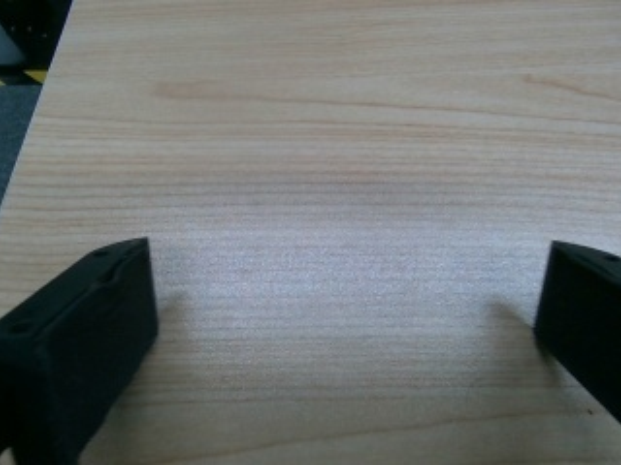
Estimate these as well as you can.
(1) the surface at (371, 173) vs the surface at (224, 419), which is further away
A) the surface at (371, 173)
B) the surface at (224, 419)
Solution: A)
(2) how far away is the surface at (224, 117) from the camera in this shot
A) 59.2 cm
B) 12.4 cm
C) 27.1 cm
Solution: B)
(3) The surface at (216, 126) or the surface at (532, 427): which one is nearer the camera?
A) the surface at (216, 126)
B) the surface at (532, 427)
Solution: B)
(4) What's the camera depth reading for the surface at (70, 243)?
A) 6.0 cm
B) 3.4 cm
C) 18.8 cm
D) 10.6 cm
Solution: D)
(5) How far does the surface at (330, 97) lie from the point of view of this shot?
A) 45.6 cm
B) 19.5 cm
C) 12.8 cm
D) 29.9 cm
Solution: C)
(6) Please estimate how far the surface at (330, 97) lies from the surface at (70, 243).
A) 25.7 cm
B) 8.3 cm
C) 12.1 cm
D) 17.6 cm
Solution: B)
